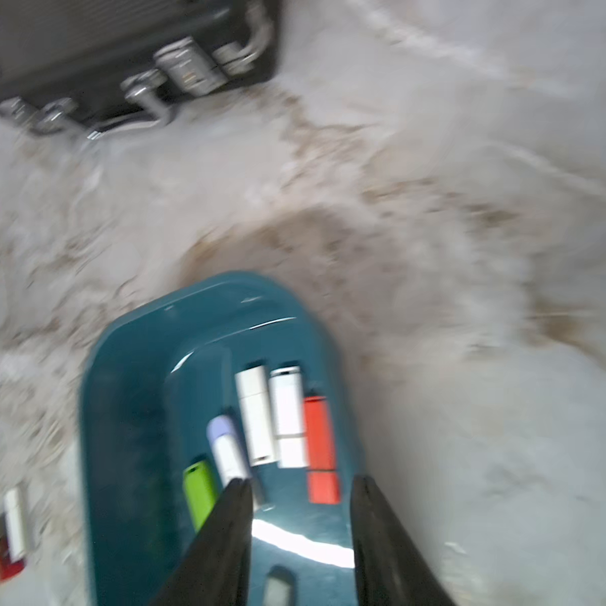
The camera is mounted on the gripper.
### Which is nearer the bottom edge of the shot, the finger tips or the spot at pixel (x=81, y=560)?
the spot at pixel (x=81, y=560)

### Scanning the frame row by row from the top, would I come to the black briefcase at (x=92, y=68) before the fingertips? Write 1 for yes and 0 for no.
1

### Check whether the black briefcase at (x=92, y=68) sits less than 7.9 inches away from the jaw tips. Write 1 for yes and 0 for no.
0

